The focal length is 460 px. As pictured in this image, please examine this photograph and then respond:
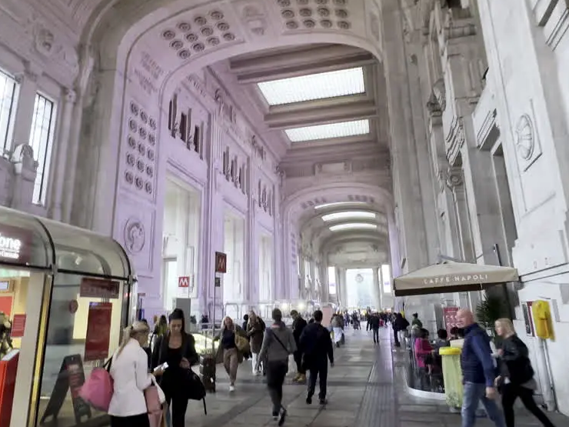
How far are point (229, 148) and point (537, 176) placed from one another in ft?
71.3

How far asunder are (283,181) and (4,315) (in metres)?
30.8

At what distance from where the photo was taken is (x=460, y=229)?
36.9 ft

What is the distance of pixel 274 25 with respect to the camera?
18.2 meters

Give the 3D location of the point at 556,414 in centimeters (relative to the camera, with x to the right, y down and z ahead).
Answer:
(333, 245, 584)

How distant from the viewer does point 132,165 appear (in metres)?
16.3

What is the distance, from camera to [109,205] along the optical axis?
1464 centimetres

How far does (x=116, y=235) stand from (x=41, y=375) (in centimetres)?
1003

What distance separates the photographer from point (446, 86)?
10.9m

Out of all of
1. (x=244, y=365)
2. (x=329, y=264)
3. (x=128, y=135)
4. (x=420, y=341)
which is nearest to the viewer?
(x=420, y=341)

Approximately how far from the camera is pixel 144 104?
689 inches

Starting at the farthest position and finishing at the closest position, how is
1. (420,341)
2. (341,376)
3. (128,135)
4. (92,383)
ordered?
(128,135) → (341,376) → (420,341) → (92,383)

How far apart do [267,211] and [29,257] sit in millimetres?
27902

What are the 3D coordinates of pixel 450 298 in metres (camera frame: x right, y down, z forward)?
(4.34, 2.22, 12.24)

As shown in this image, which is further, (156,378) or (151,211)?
(151,211)

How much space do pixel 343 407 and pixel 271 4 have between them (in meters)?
14.7

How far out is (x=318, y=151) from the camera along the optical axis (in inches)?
1404

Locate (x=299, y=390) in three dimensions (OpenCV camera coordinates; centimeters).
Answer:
(27, 338, 891)

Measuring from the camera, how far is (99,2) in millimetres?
14932

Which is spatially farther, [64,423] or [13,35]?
[13,35]

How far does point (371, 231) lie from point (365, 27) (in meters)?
41.4

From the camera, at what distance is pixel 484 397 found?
14.6 ft
